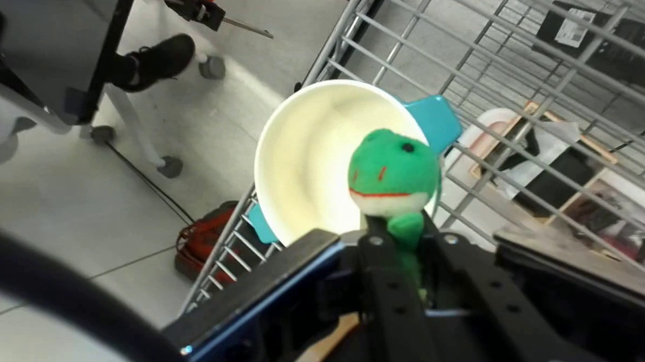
**What distance is pixel (421,78) from the camera at (centimetres)? Roughly is fine. Answer in JSON.**
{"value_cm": 90}

**What distance separates pixel (601,284) from pixel (442,236) (centimetres)? Roughly is fine. Answer in JSON.**
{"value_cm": 4}

**Would you say pixel (459,251) lies more than 6.3 cm from where the camera is? Answer in JSON.**
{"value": true}

**What's the depth to pixel (442,236) (centimetres)? Roughly is fine. Answer in JSON.**
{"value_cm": 13}

